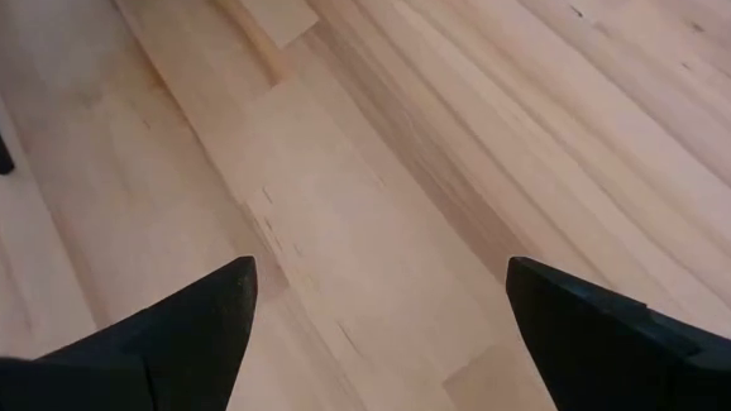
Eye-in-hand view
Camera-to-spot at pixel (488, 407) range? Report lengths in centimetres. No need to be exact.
24
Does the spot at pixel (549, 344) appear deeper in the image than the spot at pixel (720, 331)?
No.
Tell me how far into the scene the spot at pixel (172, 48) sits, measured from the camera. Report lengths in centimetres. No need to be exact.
35
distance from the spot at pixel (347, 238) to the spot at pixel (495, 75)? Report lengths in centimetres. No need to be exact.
16
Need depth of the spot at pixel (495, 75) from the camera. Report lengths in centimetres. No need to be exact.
29
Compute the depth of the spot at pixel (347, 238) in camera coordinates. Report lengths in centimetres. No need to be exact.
28
